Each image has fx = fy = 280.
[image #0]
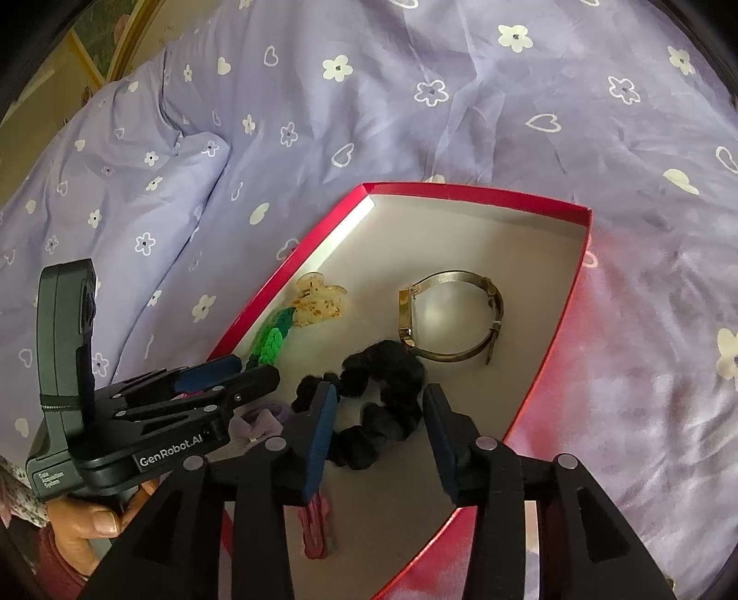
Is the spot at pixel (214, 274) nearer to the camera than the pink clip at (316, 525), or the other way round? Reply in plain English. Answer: Of the pink clip at (316, 525) and the spot at pixel (214, 274), the shallower in depth is the pink clip at (316, 525).
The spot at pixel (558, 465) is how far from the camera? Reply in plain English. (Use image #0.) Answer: The estimated depth of the spot at pixel (558, 465) from the camera is 6.4 cm.
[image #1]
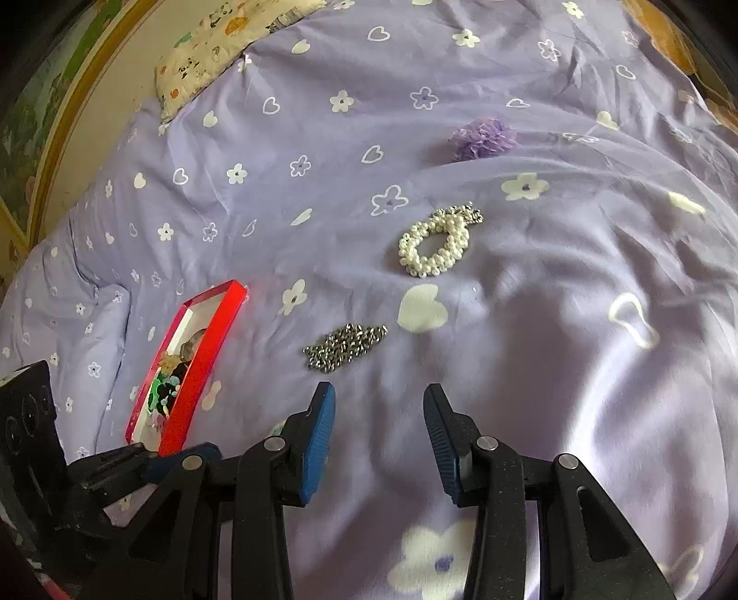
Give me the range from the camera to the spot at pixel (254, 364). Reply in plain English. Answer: Along the camera's viewing axis, the spot at pixel (254, 364) is 25.7 cm out.
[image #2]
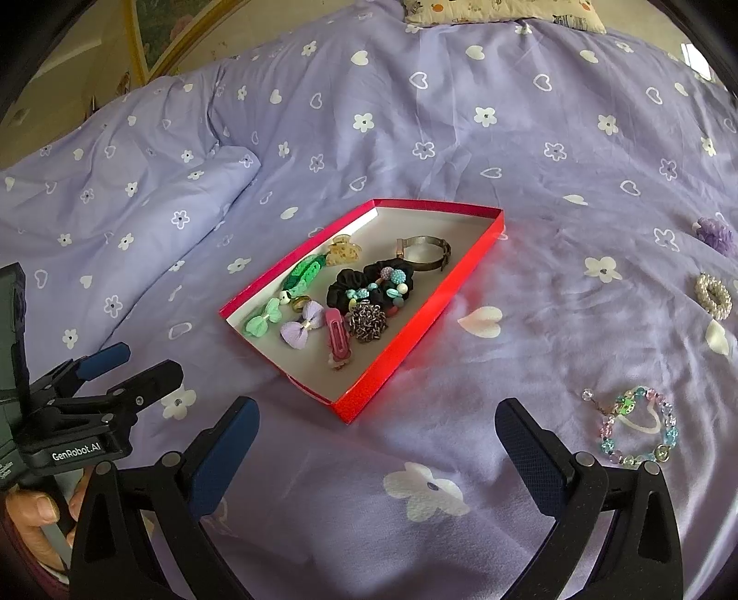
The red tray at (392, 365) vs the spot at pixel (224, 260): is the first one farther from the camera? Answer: No.
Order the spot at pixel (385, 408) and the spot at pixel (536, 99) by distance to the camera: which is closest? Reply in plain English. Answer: For the spot at pixel (385, 408) versus the spot at pixel (536, 99), closer to the camera is the spot at pixel (385, 408).
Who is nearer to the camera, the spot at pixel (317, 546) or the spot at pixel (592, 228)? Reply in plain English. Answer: From the camera's viewpoint, the closer of the spot at pixel (317, 546) and the spot at pixel (592, 228) is the spot at pixel (317, 546).
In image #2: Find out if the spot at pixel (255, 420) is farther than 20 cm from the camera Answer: No.
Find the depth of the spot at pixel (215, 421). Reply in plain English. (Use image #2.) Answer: The spot at pixel (215, 421) appears at a camera distance of 20.1 cm.
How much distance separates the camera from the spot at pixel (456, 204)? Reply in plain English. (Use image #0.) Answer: In camera coordinates, the spot at pixel (456, 204) has a depth of 20.7 cm.
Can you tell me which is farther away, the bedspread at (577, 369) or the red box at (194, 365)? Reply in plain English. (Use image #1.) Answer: Between the bedspread at (577, 369) and the red box at (194, 365), the more distant from the lens is the red box.
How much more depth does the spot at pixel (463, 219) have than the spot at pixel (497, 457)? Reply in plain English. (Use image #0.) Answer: Depth-wise, the spot at pixel (463, 219) exceeds the spot at pixel (497, 457) by 13.3 cm.
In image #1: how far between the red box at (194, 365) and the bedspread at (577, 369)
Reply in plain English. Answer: The vector from the red box at (194, 365) to the bedspread at (577, 369) has a length of 36.0 cm.
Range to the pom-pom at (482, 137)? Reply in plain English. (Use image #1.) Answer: The distance between the lens and the pom-pom at (482, 137) is 24.1 cm.
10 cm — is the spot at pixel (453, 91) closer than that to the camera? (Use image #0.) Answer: No.
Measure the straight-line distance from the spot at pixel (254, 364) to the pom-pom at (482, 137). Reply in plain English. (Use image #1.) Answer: The pom-pom at (482, 137) lies at a distance from the spot at pixel (254, 364) of about 33.0 cm.
